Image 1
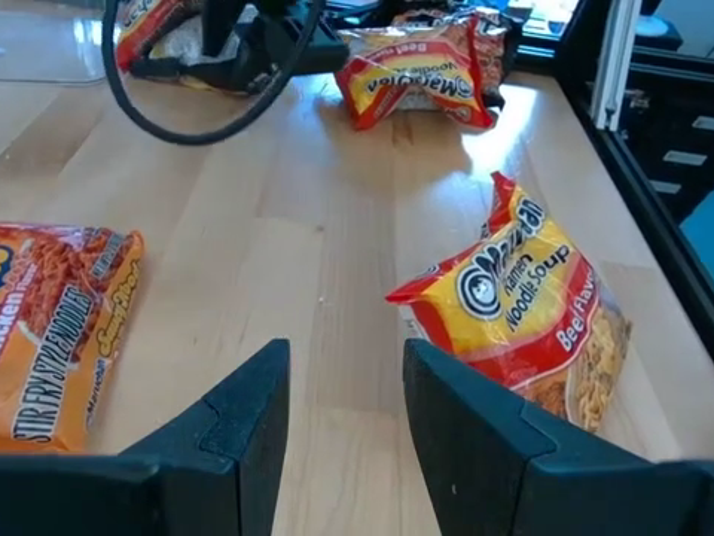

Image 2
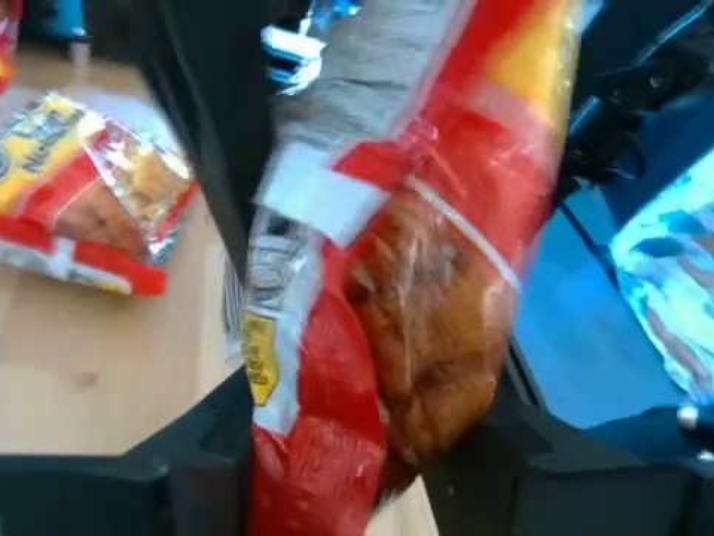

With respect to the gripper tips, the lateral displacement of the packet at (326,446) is 0.006m to the left.
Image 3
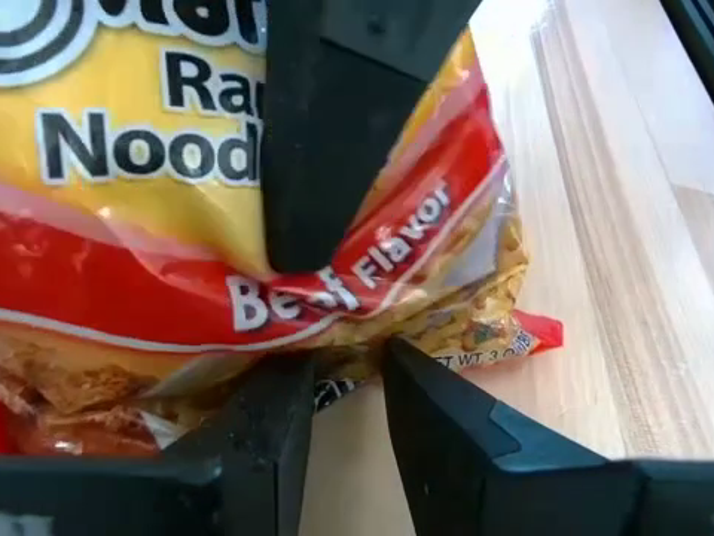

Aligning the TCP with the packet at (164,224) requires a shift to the left.
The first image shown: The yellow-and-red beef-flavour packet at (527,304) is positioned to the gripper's right.
